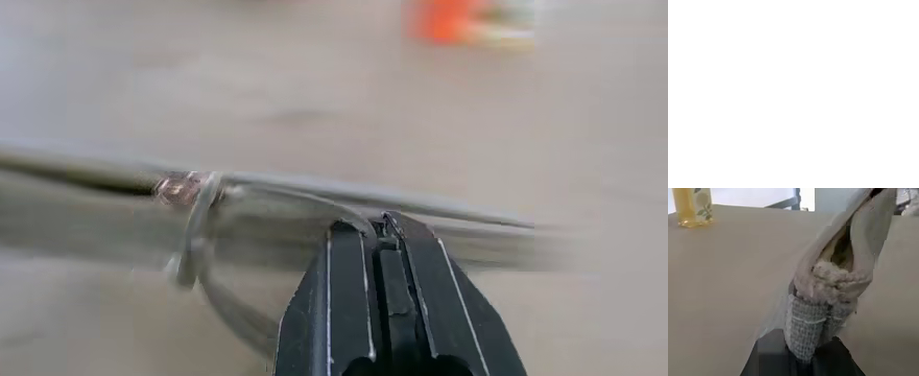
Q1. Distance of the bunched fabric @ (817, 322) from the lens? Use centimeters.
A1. 7.3 centimetres

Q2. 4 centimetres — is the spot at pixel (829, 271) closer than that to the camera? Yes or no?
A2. no

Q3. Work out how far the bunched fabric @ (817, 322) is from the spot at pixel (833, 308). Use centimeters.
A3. 0.4 centimetres

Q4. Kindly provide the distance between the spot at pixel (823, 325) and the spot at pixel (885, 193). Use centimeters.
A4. 4.3 centimetres

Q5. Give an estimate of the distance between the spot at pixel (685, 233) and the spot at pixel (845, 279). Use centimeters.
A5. 60.0 centimetres

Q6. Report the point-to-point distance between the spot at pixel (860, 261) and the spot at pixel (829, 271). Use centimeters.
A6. 0.8 centimetres

